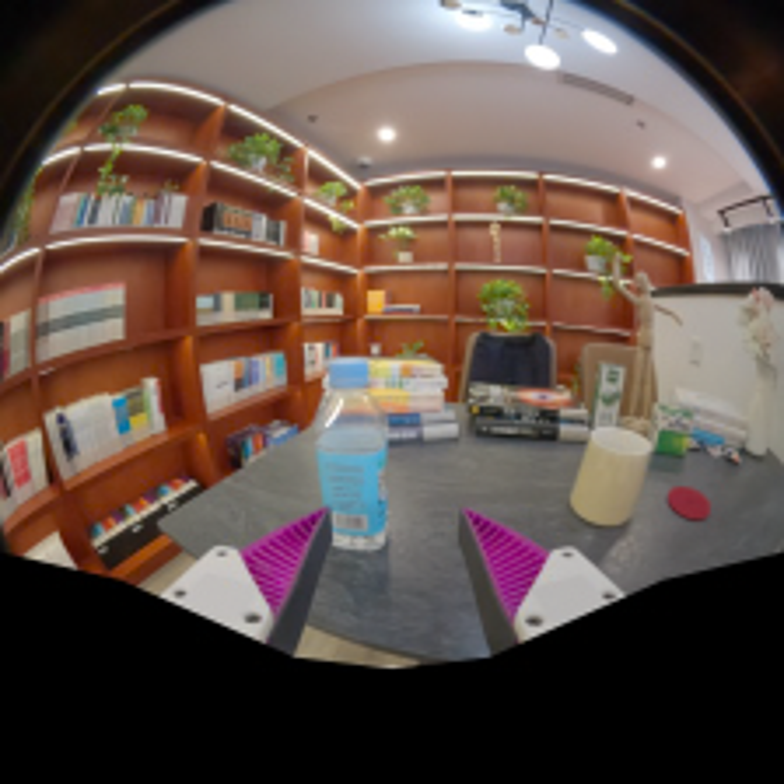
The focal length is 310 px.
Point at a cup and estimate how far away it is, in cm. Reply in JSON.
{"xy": [610, 477], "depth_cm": 23.0}
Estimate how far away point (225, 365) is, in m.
1.461
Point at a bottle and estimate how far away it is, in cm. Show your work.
Location: (351, 439)
Edges: (316, 453), (386, 453)
Size in pixels = 386 - 316 = 70 px
Actual size: about 5.4 cm
Depth = focal length * actual size / size in pixels = 310 * 5.4 / 70 = 23.9 cm
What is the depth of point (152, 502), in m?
1.086
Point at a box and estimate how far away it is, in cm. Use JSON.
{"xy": [607, 397], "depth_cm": 46.7}
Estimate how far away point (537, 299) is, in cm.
217.7
